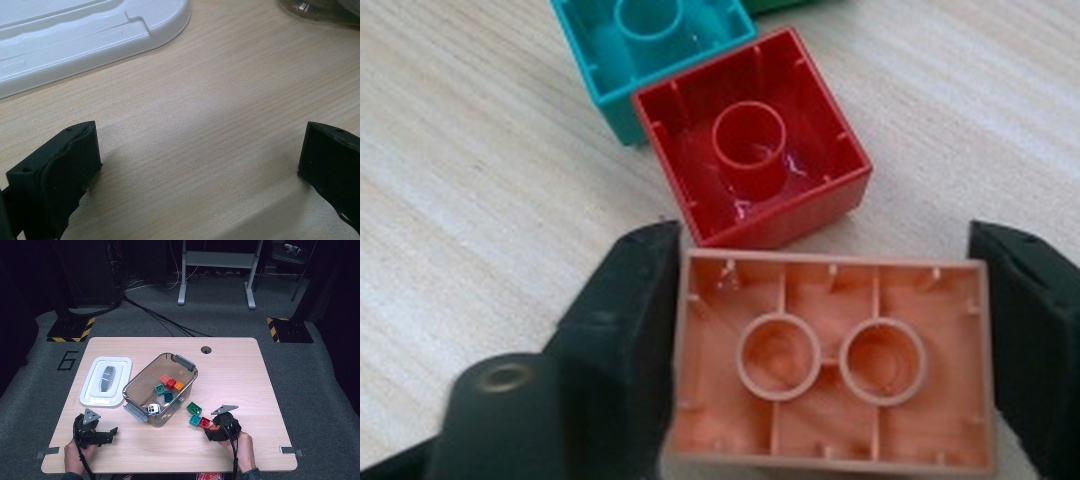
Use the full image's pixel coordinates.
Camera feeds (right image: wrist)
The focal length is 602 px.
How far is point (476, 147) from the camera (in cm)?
12.9
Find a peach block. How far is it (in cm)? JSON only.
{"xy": [833, 365], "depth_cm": 7.7}
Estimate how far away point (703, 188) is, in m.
0.111
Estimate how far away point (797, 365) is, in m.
0.078
